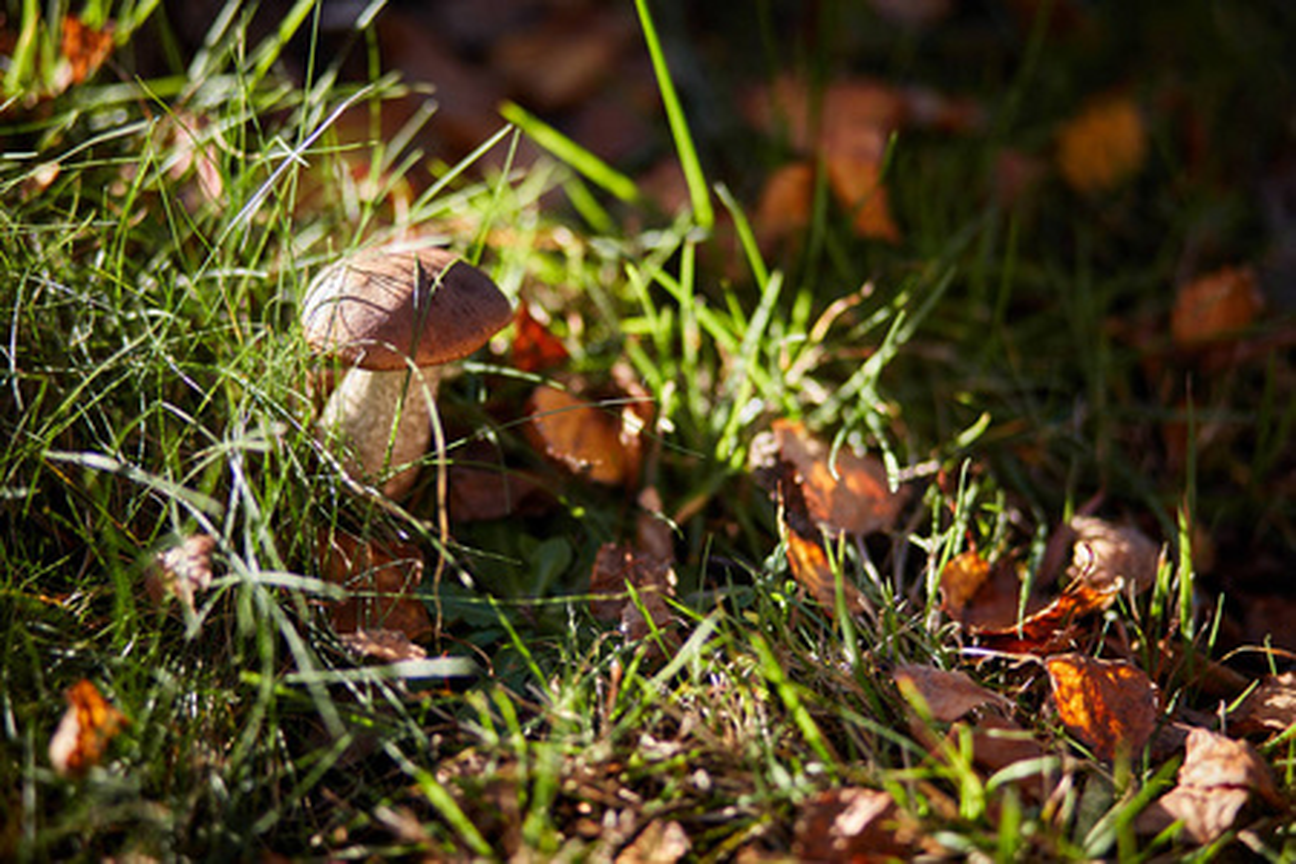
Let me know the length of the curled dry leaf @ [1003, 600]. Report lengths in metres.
0.05 m
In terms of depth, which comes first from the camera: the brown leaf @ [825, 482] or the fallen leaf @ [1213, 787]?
The fallen leaf
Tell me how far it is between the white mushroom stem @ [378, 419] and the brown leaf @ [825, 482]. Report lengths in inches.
5 in
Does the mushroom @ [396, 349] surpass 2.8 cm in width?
Yes
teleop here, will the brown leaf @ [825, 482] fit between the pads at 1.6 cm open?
No
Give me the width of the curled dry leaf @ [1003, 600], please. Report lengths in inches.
1 in
